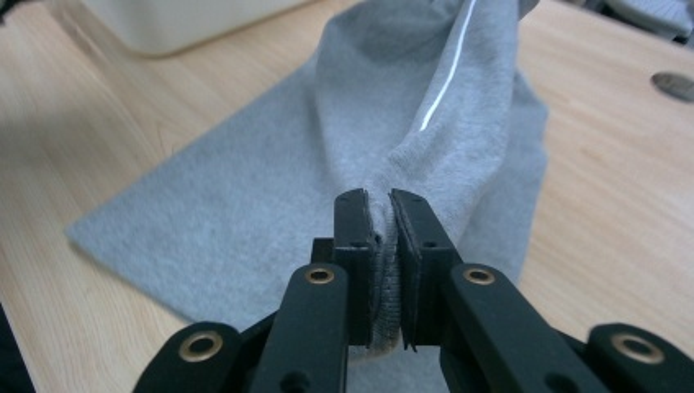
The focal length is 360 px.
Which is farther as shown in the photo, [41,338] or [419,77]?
[419,77]

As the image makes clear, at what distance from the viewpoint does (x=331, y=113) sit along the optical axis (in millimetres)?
271

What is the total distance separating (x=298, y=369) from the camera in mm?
48

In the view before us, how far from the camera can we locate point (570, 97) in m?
0.321

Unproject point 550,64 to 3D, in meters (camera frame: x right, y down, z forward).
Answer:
(0.205, -0.131, 0.353)

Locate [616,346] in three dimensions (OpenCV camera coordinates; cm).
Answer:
(4.1, 2.3, 5.3)

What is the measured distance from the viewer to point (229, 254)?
0.211 meters

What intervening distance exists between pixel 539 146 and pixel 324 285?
25.7 centimetres

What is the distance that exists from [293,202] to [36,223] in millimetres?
161

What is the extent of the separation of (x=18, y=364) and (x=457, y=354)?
218 millimetres

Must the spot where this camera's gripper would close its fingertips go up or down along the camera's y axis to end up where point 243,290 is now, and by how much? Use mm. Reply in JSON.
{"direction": "down", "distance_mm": 46}

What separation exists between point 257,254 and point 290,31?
263 millimetres

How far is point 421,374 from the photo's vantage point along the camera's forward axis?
17.6 centimetres

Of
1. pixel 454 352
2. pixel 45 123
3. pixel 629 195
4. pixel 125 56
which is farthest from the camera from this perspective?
pixel 125 56

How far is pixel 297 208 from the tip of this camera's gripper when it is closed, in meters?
0.129

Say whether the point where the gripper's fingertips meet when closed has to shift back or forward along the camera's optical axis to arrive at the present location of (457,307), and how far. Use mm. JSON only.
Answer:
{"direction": "back", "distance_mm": 48}

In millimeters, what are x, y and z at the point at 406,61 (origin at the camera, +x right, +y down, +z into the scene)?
(49, -110, 289)

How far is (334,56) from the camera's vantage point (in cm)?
30.0

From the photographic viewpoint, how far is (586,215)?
24.1 centimetres

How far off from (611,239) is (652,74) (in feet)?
0.757

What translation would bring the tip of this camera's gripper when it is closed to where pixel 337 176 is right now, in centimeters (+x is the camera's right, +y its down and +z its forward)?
(-1.4, -2.0, 12.4)

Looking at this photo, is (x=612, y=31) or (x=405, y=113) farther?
(x=612, y=31)

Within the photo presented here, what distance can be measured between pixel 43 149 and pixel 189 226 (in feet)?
0.470

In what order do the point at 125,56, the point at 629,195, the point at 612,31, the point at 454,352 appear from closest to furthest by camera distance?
the point at 454,352
the point at 629,195
the point at 125,56
the point at 612,31

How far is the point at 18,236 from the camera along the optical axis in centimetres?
21.6

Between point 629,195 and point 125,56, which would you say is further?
point 125,56

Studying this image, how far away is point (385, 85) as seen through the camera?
0.931 ft
